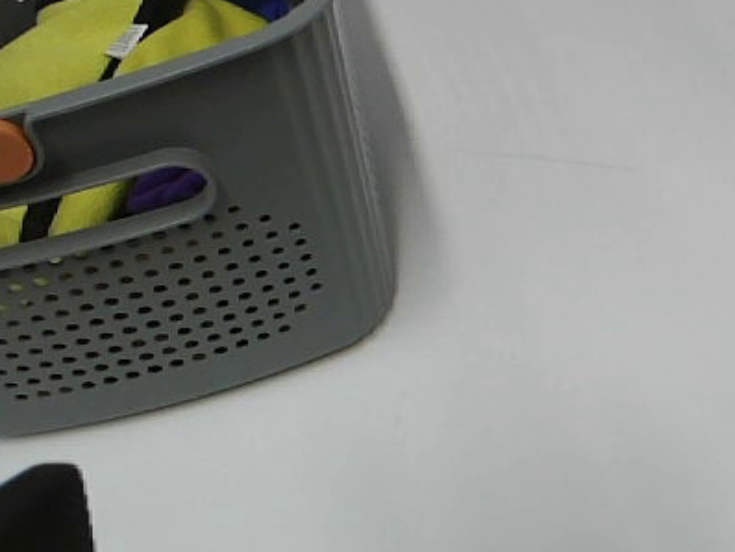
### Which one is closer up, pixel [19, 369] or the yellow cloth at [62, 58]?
pixel [19, 369]

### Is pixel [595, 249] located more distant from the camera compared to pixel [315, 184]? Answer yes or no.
Yes.

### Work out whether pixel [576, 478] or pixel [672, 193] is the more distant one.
pixel [672, 193]

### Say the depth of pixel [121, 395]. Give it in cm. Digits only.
43.1

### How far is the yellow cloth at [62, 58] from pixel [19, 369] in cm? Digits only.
16.6

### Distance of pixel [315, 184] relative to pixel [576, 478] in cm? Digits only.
16.5

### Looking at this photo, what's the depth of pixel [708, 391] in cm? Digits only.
39.6

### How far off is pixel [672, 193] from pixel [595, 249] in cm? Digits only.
5.7

